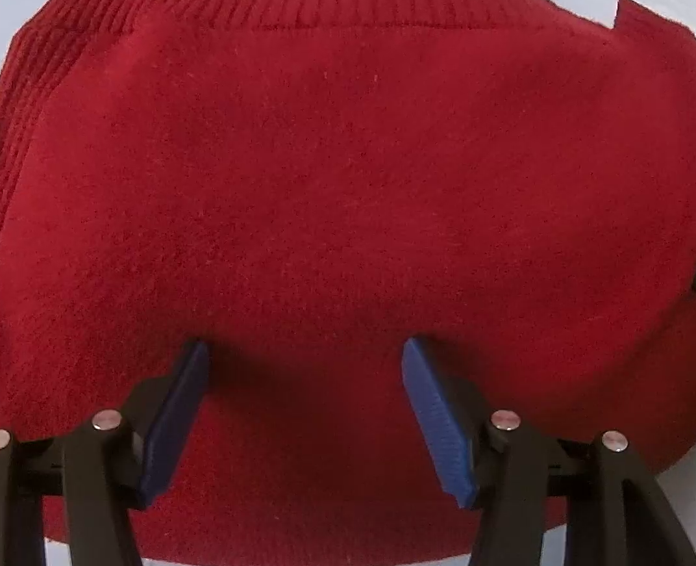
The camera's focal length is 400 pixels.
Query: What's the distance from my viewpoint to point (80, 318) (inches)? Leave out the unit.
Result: 4.1
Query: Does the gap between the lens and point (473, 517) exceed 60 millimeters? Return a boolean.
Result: true
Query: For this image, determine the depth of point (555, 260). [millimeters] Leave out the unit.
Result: 116
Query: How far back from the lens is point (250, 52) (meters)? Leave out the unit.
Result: 0.131
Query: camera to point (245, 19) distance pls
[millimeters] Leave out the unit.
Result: 136
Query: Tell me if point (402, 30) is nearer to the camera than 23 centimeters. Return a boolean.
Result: true
